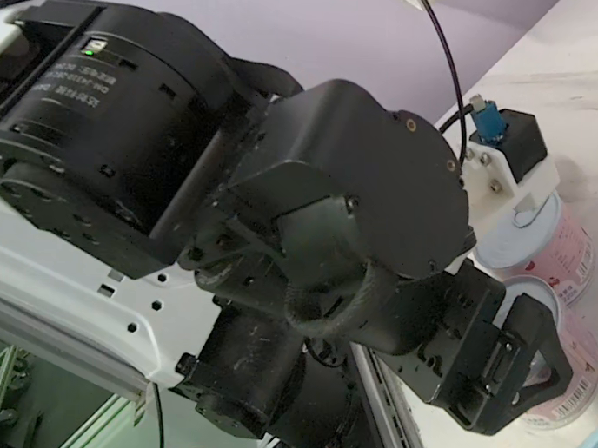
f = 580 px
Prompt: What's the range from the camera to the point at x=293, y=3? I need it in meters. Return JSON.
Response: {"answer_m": 0.666}

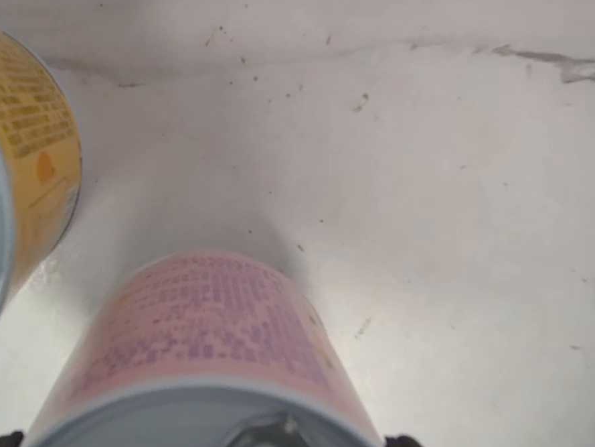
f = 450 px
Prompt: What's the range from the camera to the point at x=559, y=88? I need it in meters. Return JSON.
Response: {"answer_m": 0.153}

